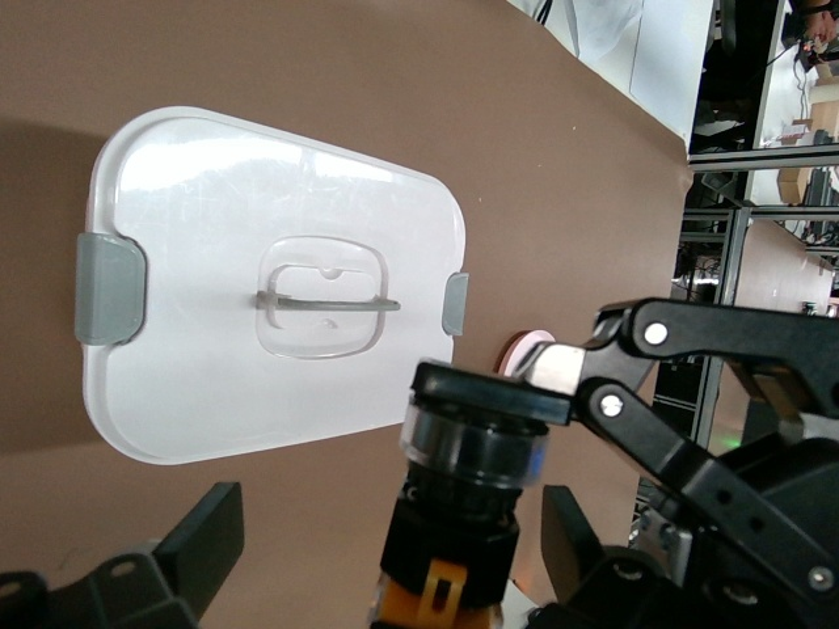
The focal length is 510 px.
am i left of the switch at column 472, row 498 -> yes
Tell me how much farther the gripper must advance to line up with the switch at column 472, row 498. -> 2.4 cm
